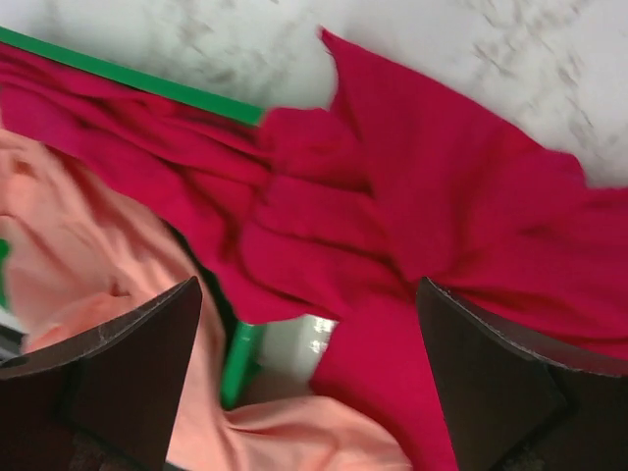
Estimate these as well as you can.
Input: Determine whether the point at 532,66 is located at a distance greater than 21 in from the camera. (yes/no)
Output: No
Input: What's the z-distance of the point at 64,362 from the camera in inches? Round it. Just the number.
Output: 3
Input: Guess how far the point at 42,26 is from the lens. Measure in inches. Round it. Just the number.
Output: 16
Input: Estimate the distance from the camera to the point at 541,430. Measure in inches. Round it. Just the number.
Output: 3
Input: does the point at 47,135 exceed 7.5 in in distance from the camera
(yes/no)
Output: Yes
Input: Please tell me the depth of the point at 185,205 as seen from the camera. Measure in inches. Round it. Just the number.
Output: 12
